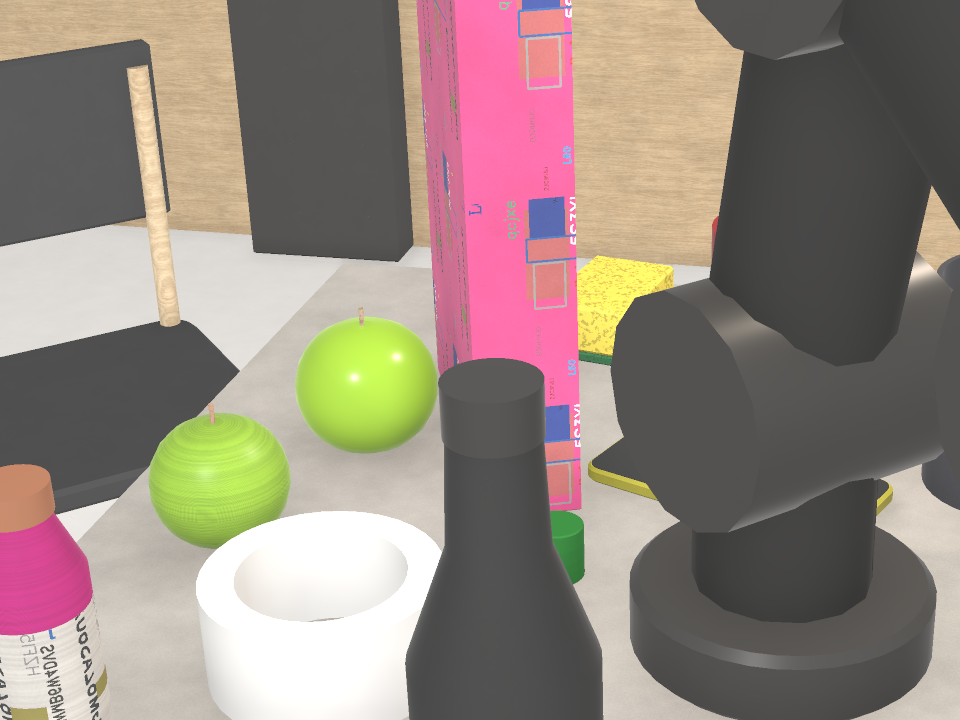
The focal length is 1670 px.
From the camera's viewpoint, is pixel (200, 127) closer in than pixel (917, 649)? Return JSON.
Answer:
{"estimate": false}
what depth is pixel (273, 132) at
[cm] Return JSON.
Answer:
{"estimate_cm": 369.9}
What's the distance from my viewpoint to pixel (740, 662), in cm? Return JSON.
Answer:
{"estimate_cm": 68.1}
